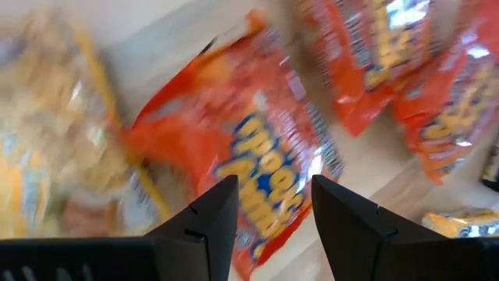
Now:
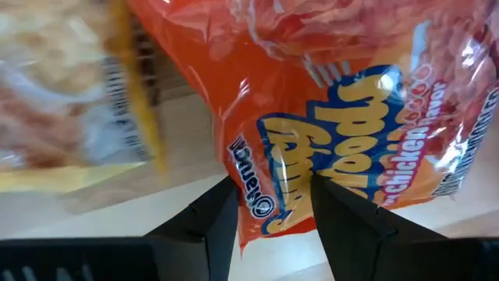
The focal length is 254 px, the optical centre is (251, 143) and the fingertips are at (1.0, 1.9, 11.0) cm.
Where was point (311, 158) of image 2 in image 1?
[260, 186]
